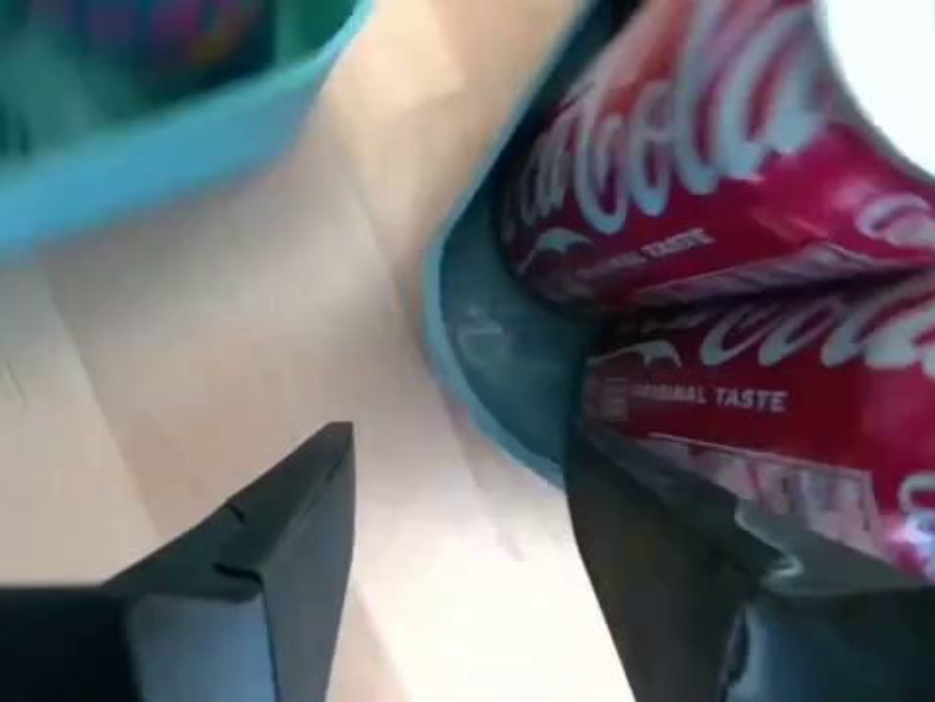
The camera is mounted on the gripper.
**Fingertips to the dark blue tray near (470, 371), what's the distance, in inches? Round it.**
4 in.

